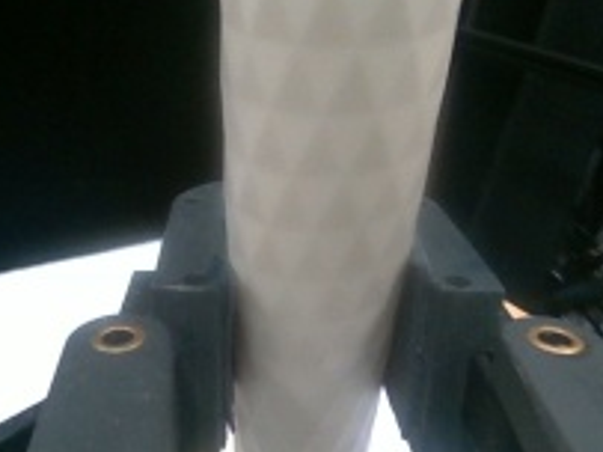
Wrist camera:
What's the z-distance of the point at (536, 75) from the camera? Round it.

Somewhere near 131 cm.

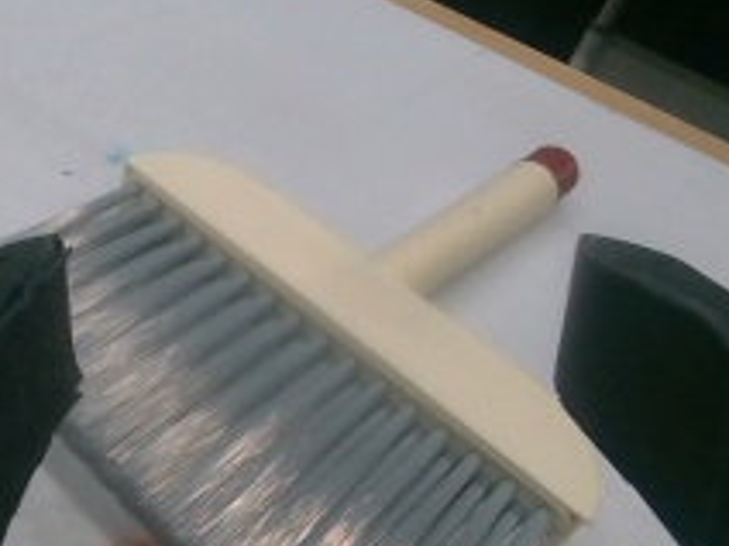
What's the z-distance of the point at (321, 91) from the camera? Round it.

Somewhere near 35 cm.

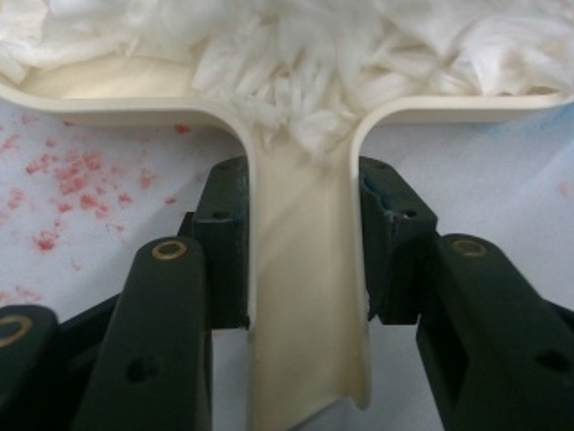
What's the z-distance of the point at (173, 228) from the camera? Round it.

Somewhere near 11 cm.

